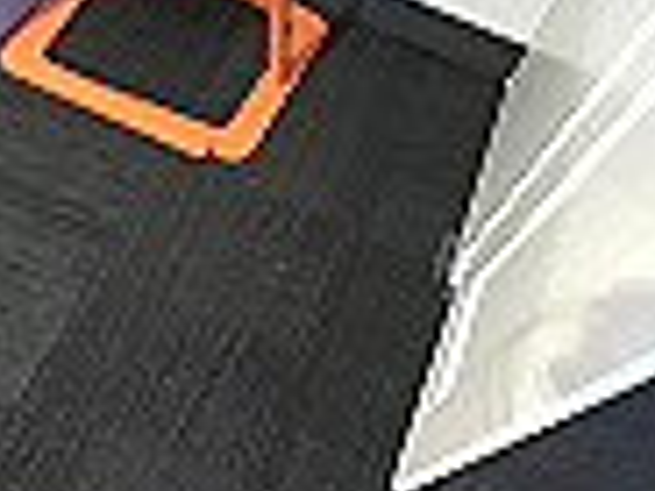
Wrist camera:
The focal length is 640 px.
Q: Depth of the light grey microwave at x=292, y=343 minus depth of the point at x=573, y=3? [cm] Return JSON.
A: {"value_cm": null}
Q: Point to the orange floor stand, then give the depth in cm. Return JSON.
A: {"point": [167, 60], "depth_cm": 123}
